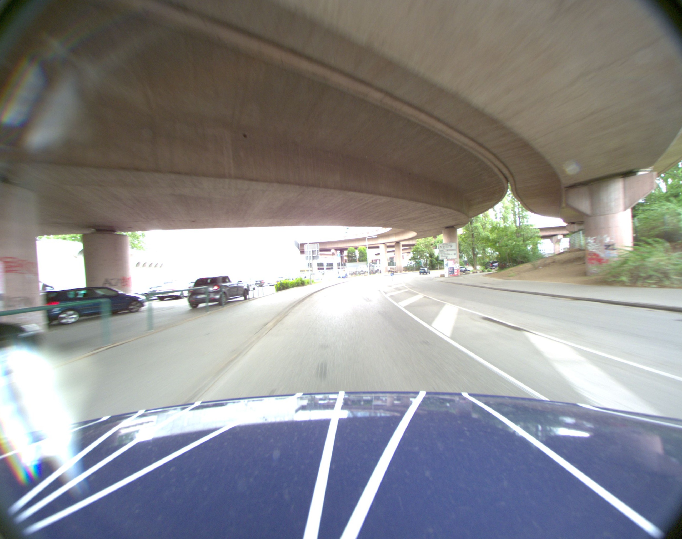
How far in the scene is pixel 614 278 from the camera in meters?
13.1

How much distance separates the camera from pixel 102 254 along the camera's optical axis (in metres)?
12.9

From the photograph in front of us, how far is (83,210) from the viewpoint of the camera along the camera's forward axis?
1045 centimetres

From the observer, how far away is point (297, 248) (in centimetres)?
7311

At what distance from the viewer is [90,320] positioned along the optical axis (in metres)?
11.7

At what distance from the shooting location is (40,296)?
7823 mm

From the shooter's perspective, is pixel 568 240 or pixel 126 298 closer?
pixel 126 298

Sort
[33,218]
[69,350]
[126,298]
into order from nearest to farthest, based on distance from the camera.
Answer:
[69,350]
[33,218]
[126,298]

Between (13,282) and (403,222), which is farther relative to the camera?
(403,222)

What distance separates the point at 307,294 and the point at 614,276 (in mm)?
17851

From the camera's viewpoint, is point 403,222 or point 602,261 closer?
point 602,261

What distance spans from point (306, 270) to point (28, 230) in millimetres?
60488

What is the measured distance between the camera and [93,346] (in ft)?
19.4

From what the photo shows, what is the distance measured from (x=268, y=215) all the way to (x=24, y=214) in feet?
30.6

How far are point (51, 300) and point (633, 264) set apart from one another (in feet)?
87.1

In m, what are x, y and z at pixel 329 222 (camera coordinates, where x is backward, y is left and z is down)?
(-19.36, 1.06, -3.99)

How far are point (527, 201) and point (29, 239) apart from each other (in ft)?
148

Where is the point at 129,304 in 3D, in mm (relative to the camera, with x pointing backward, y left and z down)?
(-12071, 10736, 1600)

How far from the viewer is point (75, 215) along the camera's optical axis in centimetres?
1084

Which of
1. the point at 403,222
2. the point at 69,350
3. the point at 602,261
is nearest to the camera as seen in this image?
the point at 69,350

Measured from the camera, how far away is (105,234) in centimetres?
1336

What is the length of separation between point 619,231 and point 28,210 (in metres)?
27.7

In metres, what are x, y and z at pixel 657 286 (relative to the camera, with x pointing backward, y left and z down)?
(-10.89, -14.33, 0.66)
